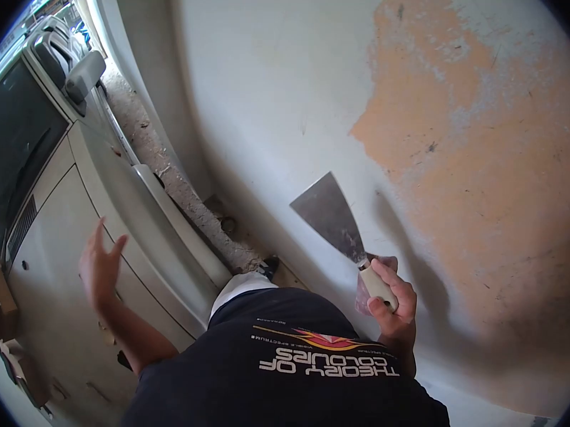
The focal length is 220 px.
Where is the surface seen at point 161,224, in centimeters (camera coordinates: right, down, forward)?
(-42.8, 3.4, 67.9)

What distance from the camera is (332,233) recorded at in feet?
0.917

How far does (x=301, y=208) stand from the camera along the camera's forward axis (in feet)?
0.939

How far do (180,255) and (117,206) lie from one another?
0.880 ft

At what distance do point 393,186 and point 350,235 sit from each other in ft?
0.294

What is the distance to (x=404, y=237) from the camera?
318 millimetres

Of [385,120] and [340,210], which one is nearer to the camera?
[385,120]

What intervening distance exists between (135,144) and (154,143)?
191 millimetres

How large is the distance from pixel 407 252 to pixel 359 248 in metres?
0.134

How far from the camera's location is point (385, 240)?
37.4 cm

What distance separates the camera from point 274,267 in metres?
1.357

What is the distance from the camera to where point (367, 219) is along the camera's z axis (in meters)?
0.370

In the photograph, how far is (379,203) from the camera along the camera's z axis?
315 millimetres

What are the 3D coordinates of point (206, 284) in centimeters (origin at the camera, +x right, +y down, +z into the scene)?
(-26.8, 24.1, 68.7)

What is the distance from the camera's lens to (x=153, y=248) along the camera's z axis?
0.567 metres

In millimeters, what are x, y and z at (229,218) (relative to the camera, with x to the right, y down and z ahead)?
(-421, 40, 1651)

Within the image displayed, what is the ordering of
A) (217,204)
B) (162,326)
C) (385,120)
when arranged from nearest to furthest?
(385,120)
(162,326)
(217,204)

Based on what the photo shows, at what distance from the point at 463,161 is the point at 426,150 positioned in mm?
44

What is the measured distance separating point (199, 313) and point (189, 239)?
304 millimetres

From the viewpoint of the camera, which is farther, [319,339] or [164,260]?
[164,260]

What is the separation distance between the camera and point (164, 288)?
51.7 cm

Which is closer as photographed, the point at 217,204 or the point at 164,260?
the point at 164,260

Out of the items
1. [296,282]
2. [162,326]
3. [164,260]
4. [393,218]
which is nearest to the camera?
[393,218]
